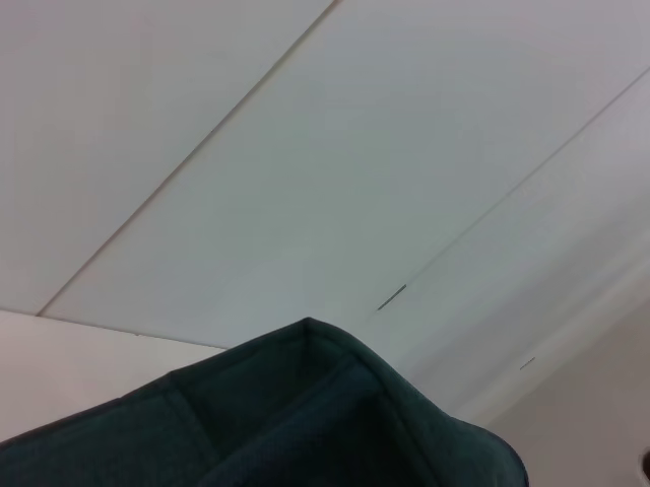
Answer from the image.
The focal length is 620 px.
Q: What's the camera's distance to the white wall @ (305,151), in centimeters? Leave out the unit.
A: 43.3
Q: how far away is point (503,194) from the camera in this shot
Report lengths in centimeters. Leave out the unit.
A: 64.8
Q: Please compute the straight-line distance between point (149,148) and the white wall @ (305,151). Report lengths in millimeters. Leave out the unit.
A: 115
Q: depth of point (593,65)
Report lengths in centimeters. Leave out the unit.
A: 55.0
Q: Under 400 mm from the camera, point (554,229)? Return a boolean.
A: false
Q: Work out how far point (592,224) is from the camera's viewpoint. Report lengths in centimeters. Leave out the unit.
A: 86.9
